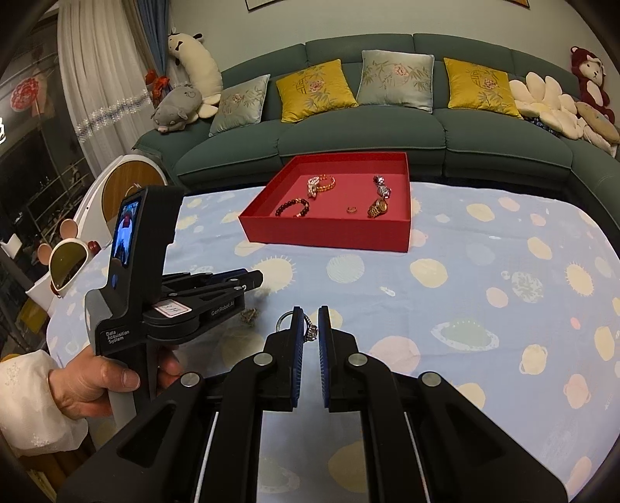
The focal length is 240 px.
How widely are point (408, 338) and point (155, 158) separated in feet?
5.191

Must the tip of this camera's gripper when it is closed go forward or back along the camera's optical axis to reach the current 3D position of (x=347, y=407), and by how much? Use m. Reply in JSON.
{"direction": "back", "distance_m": 0.063}

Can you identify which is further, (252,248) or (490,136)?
(490,136)

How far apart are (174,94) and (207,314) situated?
164.1 cm

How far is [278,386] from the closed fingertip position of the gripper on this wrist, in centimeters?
6.1

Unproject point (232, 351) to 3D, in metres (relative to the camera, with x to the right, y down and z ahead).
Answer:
(-0.083, 0.108, 0.230)

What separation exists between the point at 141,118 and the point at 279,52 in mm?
1093

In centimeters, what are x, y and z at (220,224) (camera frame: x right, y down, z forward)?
(-17.4, -5.1, 43.8)

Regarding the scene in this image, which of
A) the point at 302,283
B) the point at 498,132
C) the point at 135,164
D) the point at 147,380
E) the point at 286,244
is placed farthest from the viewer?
the point at 135,164

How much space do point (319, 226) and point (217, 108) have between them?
1578 mm

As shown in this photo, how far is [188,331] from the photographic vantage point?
120mm

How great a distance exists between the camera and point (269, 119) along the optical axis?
132.2cm

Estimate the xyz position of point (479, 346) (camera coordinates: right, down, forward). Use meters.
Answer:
(0.162, 0.091, 0.172)

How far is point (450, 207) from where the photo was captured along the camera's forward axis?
33.6cm

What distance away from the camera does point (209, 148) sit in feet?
3.719

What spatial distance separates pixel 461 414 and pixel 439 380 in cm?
1.6

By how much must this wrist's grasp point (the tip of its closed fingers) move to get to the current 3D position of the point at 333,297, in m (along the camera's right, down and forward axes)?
(0.024, 0.015, 0.131)

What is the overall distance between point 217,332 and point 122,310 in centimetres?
16.1

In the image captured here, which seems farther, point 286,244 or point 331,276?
point 286,244

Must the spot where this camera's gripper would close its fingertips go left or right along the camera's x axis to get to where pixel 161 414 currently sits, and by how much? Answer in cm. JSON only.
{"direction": "left", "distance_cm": 4.5}

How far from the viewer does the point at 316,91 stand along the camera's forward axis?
108.2 cm

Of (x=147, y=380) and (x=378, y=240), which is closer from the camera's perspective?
(x=147, y=380)

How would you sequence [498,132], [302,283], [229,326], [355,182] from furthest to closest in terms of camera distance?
[498,132]
[355,182]
[302,283]
[229,326]

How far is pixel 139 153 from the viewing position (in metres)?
1.182

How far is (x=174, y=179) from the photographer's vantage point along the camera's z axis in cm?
125.2

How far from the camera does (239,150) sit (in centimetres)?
103.9

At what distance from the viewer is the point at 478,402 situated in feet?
0.440
